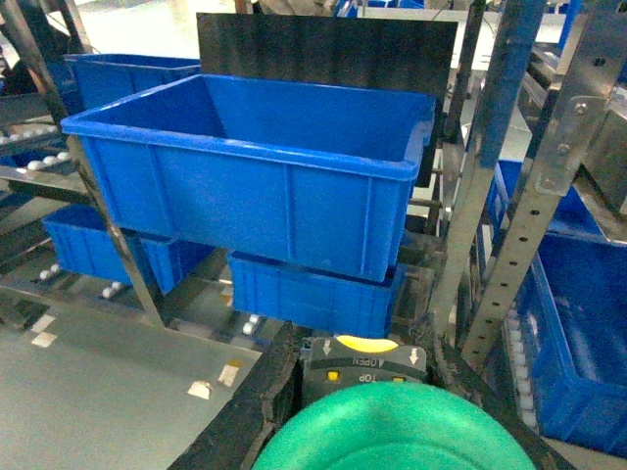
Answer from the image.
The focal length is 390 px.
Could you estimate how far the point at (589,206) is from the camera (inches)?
approx. 17.4 inches
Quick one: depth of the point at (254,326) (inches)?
approx. 37.6 inches
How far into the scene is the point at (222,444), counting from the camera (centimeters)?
approx. 6.2 centimeters
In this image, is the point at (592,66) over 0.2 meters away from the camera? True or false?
true
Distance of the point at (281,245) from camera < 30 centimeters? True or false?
false
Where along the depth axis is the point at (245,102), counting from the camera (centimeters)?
approx. 77.0 centimeters
